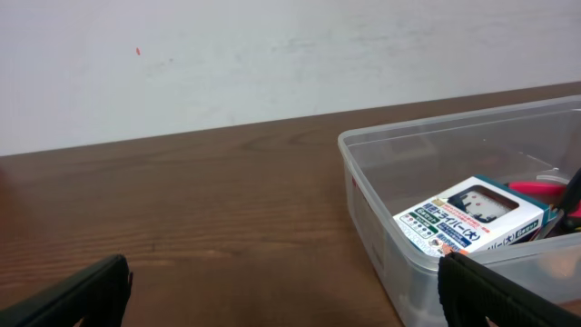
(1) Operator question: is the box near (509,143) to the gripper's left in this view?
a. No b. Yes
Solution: a
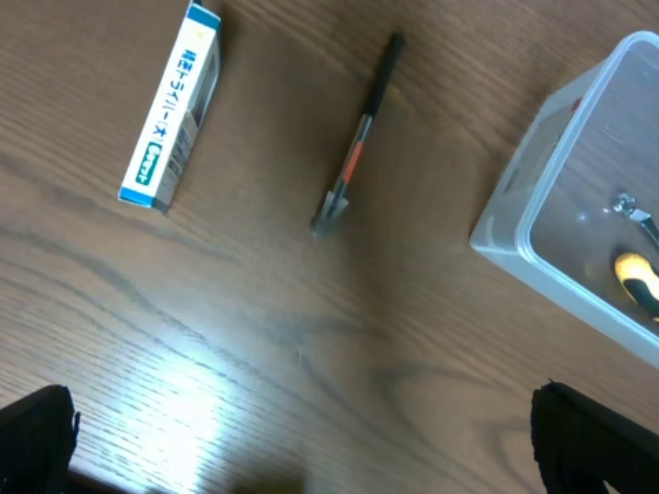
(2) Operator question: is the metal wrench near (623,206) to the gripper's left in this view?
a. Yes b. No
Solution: b
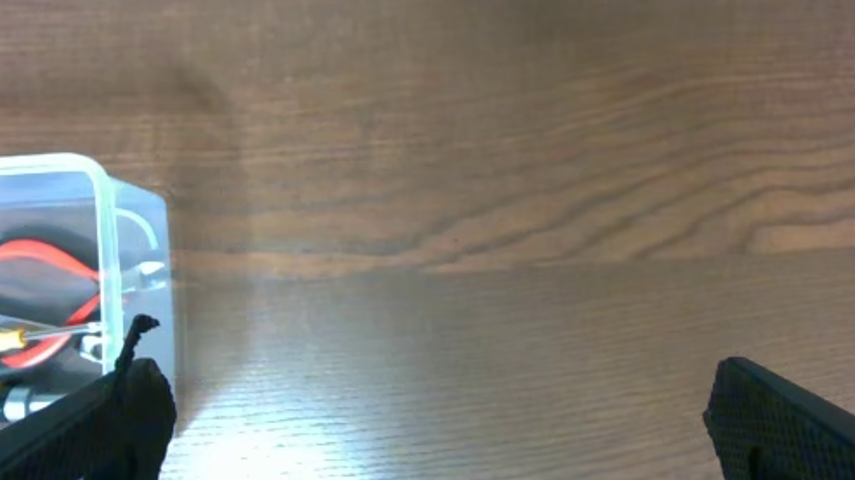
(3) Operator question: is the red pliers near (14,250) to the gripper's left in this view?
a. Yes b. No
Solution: a
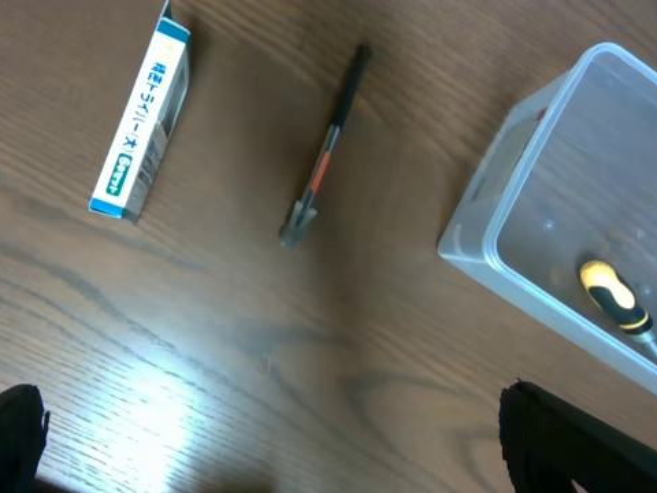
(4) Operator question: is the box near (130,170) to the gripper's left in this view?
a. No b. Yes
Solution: b
